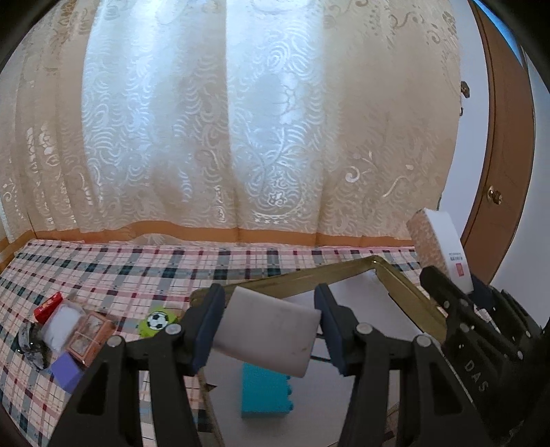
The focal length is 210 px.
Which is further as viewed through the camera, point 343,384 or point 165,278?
point 165,278

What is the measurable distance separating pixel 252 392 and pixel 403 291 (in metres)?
0.254

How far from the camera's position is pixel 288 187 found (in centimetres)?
33.6

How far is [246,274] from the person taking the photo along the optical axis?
0.326m

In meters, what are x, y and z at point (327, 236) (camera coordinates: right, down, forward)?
(0.115, 0.003, 0.406)

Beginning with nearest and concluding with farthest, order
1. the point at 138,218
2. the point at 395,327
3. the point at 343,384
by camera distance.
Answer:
the point at 343,384, the point at 395,327, the point at 138,218

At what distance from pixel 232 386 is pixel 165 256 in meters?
0.255

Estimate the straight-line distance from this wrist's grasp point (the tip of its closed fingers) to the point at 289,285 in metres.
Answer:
0.147

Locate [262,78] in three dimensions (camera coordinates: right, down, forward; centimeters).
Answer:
(-0.9, -22.3, 24.0)

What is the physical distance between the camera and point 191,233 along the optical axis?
372 mm

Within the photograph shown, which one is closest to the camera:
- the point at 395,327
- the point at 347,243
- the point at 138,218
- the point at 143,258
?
the point at 395,327

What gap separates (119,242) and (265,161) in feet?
1.078

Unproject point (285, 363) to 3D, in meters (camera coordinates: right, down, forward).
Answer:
(0.007, 0.057, 0.080)

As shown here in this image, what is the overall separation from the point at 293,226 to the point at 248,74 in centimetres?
27.1

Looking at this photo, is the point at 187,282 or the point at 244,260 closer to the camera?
the point at 187,282

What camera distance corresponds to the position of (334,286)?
29.7 cm

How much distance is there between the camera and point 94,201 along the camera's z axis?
0.298m

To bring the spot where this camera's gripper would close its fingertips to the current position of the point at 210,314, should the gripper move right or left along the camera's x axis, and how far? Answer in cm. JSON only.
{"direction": "left", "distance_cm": 2.5}

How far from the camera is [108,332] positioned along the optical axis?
181 millimetres

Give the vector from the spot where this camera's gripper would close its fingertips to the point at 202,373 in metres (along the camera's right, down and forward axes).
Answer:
(-0.066, 0.104, 0.040)

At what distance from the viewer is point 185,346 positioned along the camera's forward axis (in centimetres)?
6.7

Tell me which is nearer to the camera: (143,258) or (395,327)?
(395,327)

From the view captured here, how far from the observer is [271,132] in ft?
0.935

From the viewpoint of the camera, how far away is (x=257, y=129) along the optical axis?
0.284 meters

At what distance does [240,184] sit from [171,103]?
179 millimetres

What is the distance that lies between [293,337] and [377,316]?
9.05 inches

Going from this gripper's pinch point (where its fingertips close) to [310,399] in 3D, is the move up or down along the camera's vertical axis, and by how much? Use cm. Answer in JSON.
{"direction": "down", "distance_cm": 12.5}
